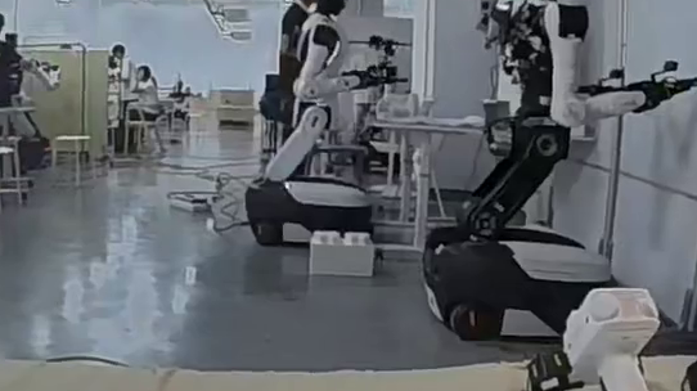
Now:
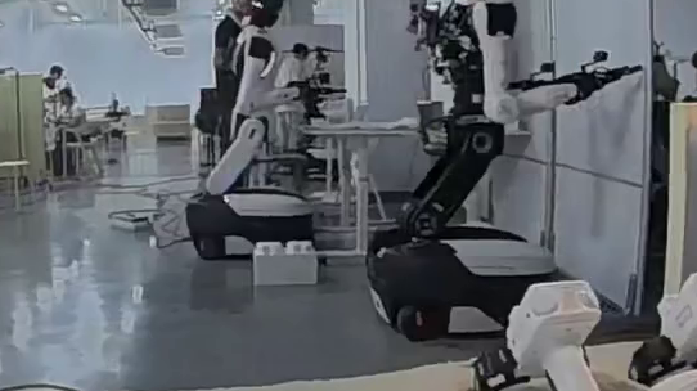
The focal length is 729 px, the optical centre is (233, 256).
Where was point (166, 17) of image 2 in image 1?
[236, 1]
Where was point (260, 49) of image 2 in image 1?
[325, 38]
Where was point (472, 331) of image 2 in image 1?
[526, 334]
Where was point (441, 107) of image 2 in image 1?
[508, 107]
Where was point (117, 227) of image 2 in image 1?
[176, 206]
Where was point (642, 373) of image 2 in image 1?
[695, 388]
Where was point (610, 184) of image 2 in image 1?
[672, 196]
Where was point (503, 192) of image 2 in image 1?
[565, 196]
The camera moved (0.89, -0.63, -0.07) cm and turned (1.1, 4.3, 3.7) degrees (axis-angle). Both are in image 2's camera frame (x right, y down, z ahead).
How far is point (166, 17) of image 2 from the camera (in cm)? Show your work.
In image 1: (236, 1)
Lens distortion: too large to triangulate
Estimated depth ≈ 682.0 cm
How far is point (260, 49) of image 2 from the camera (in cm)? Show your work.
In image 1: (325, 38)
Lens distortion: too large to triangulate
Estimated depth ≈ 398.4 cm
